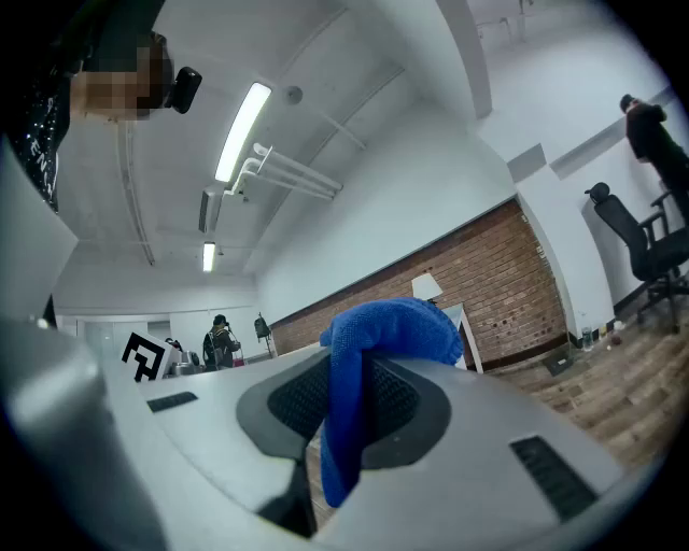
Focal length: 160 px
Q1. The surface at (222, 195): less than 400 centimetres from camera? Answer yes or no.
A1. yes

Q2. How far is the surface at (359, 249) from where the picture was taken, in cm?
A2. 213.3 centimetres

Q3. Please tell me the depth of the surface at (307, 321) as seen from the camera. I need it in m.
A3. 3.203 metres

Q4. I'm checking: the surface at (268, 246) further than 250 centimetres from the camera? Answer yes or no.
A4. yes

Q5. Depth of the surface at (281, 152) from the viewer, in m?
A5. 1.998 metres

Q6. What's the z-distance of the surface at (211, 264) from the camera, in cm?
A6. 318.9 centimetres

